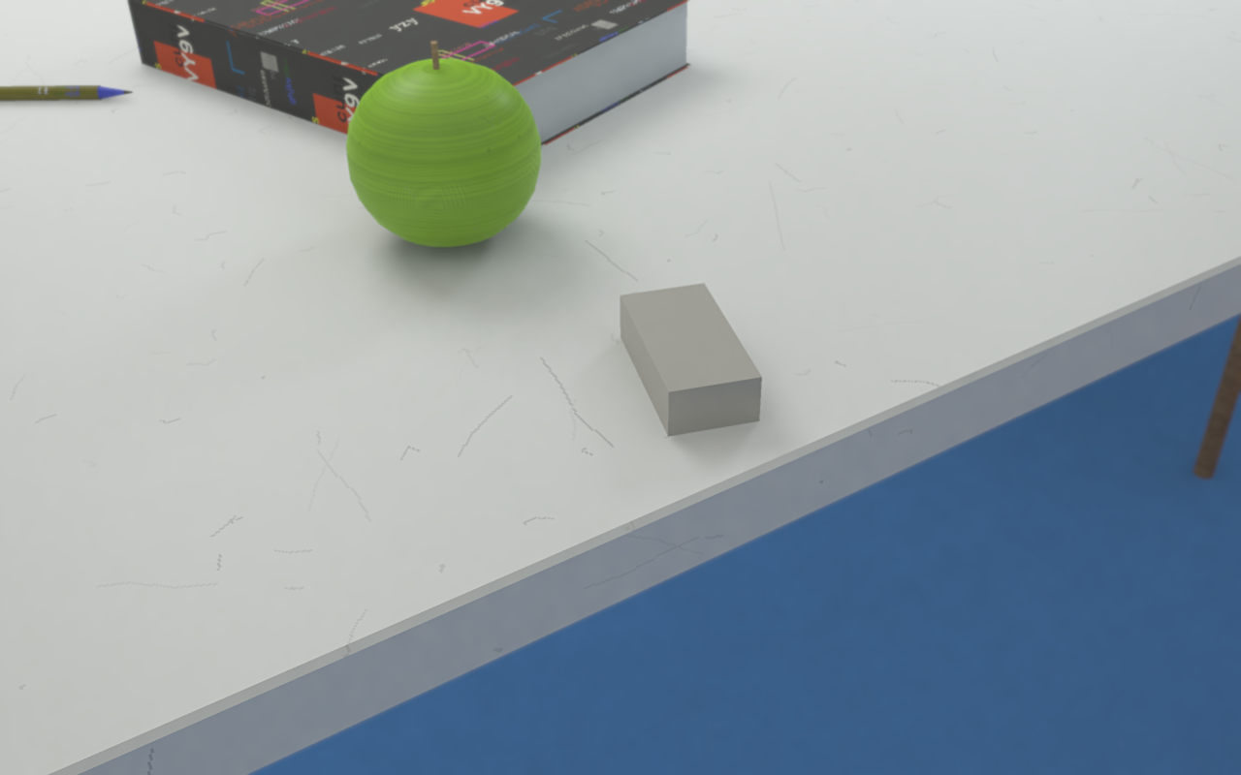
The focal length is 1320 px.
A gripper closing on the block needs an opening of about 35 millimeters.
